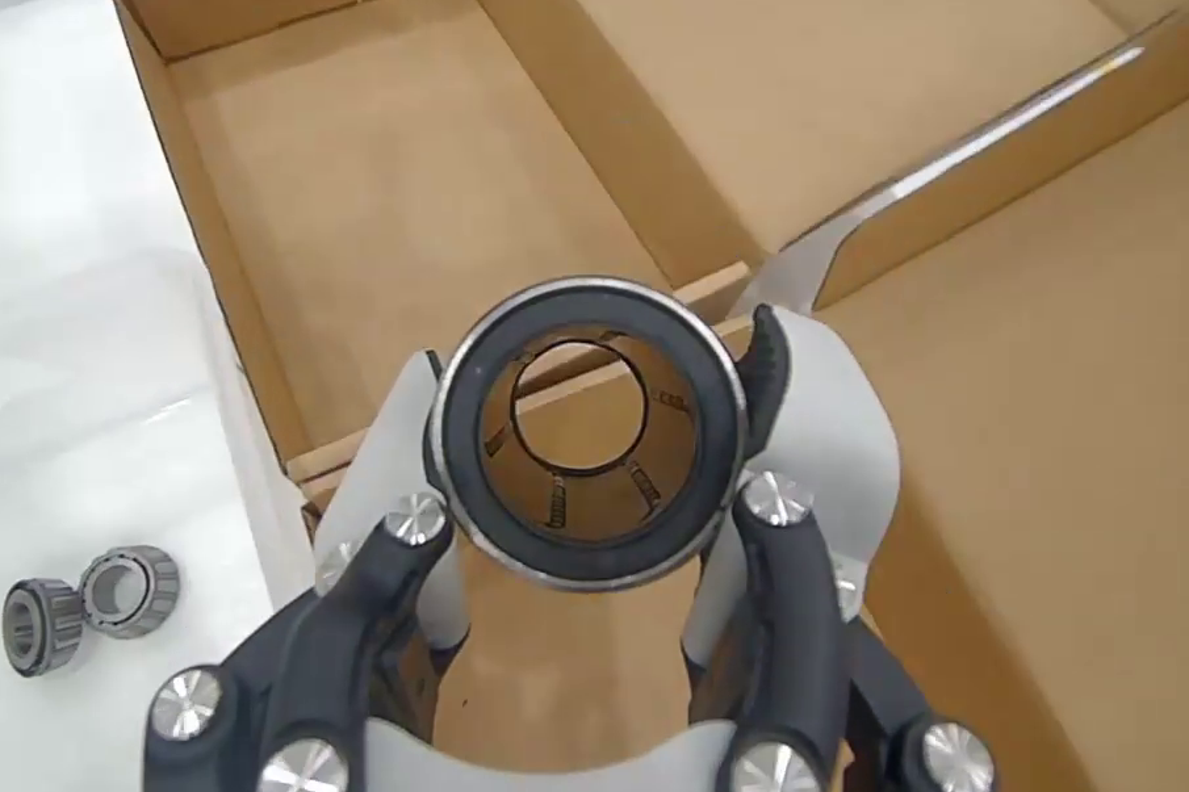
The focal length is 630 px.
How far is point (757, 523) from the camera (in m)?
0.082
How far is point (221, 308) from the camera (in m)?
0.233
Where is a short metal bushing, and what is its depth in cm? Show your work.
Pixel: (42, 612)
Edges: (42, 578), (42, 673)
Apparent span = 673 - 578 = 95 px
True span ≈ 3.6 cm
Distance = focal length · true span / apparent span = 630 · 3.6 / 95 = 23.9 cm
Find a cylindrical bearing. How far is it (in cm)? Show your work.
Pixel: (615, 520)
Edges: (544, 583), (631, 283)
Apparent span = √((631 - 544)² + (583 - 283)²) = 312 px
True span ≈ 4.9 cm
Distance = focal length · true span / apparent span = 630 · 4.9 / 312 = 9.9 cm
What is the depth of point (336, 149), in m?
0.356
